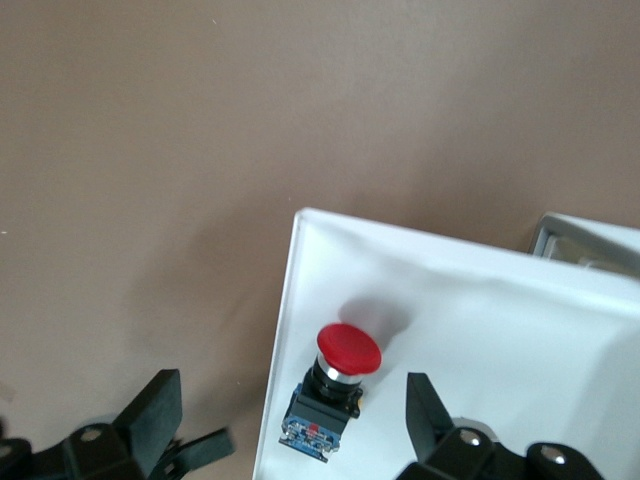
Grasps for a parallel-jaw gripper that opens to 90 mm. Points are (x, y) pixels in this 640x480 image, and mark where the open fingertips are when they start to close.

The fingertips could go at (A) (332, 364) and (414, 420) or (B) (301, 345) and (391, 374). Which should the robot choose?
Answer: B

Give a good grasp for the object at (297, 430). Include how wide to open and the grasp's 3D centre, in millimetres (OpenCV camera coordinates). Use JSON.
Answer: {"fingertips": [[285, 368], [376, 410]], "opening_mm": 64, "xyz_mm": [5, 96, 252]}

